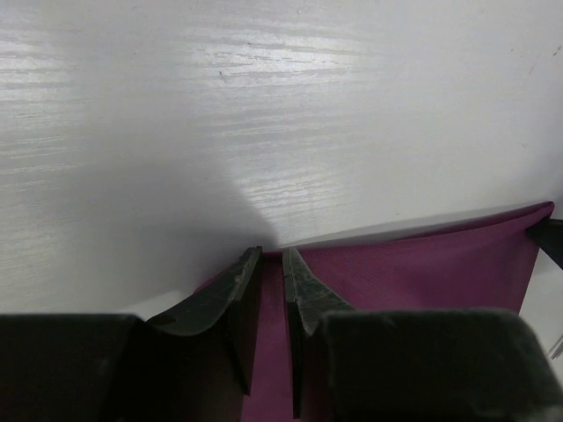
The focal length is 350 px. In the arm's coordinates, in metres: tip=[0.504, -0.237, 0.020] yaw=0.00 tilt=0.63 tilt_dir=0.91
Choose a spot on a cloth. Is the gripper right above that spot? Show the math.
Cloth: at (476, 264)
Spot straight below the gripper: (269, 251)
Gap right in the image ~ 0.142 m
Gap up in the image ~ -0.042 m
Image right, in the arm's axes = (cos(yaw), sin(yaw)) = (cos(0.00), sin(0.00)) = (1.000, 0.000)
Image up, in the arm's axes = (-sin(yaw), cos(yaw)) = (0.000, 1.000)
Move = gap right * image right + gap up * image up = 0.142 * (1.000, 0.000) + (-0.042) * (0.000, 1.000) = (0.142, -0.042) m
Goal = tip + move = (0.504, -0.237) + (0.142, -0.042) = (0.646, -0.279) m
Length of the move = sqrt(0.142**2 + (-0.042)**2) = 0.148 m
Lined up (within 0.02 m)? 0.148 >= 0.02, so no
